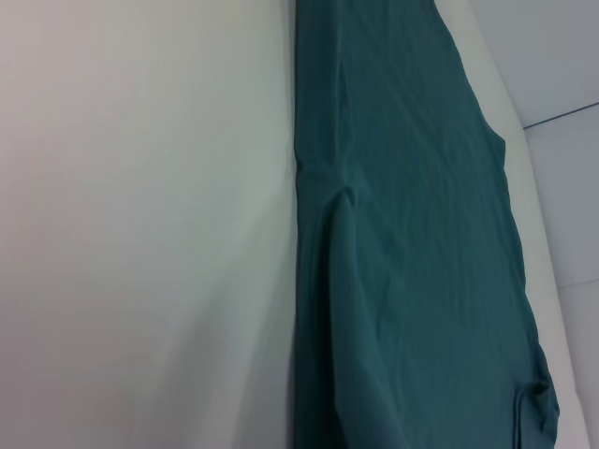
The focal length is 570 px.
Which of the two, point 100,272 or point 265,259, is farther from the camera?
point 265,259

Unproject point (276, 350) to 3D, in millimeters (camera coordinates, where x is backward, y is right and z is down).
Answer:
(-217, -6, 47)

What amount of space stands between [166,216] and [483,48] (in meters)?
0.929

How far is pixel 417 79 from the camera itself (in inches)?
20.63

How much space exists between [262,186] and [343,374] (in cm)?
8.4

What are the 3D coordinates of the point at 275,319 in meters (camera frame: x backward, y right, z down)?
(-0.222, -0.007, 0.036)

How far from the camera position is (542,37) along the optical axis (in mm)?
1021

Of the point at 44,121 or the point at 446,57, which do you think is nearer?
the point at 44,121

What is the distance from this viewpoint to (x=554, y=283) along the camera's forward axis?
0.990 m

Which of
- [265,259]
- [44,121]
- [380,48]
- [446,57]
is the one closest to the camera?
[44,121]

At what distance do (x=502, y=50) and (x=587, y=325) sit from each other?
0.508m

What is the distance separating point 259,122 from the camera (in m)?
0.253

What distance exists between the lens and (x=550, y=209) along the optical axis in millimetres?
1099

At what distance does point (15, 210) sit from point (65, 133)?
0.030 metres

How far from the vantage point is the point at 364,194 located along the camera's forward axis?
0.316m

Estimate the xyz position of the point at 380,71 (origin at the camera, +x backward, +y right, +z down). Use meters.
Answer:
(-0.431, 0.066, -0.118)

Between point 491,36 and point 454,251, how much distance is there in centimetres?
69.2

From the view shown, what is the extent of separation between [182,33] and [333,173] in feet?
0.317

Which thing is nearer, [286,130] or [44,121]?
[44,121]

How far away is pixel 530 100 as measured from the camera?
1.144 metres

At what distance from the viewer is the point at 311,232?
0.845 feet

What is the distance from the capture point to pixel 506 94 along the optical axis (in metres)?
1.112

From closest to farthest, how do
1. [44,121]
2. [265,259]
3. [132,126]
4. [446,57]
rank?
[44,121], [132,126], [265,259], [446,57]
